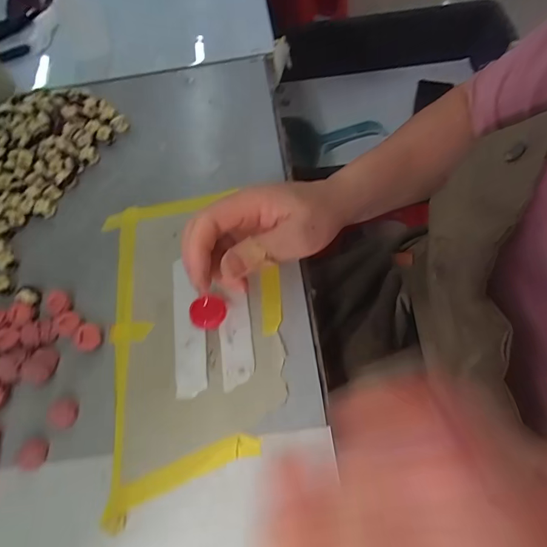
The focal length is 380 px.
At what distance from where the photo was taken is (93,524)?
24.6 centimetres

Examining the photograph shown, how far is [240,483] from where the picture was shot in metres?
0.246

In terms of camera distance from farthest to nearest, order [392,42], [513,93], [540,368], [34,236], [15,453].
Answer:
[392,42], [34,236], [513,93], [15,453], [540,368]

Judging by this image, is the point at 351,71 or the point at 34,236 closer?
the point at 34,236

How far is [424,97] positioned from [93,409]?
2.817 feet

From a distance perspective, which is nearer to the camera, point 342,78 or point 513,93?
point 513,93

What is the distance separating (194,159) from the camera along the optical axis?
40.6 centimetres

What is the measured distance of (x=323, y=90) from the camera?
854 mm

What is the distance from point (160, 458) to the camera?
257mm

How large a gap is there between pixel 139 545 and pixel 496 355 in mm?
243

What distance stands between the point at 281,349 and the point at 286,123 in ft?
1.853

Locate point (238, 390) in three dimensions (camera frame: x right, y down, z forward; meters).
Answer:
(-0.026, 0.085, 0.275)

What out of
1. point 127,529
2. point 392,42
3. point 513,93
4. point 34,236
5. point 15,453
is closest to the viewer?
point 127,529

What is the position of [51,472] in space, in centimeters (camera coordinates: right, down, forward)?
(-15.3, 13.7, 26.2)

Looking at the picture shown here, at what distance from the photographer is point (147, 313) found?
1.002 ft

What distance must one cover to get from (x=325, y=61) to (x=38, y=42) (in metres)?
0.537

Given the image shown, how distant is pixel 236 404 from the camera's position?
271 mm

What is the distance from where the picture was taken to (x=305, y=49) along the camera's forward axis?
29.99 inches

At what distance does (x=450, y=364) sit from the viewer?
0.886ft

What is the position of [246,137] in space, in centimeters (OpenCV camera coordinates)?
(-2.9, -14.8, 41.3)

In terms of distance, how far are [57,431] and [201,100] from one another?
1.119 ft

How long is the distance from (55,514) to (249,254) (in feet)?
0.707

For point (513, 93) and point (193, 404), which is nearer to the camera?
point (193, 404)
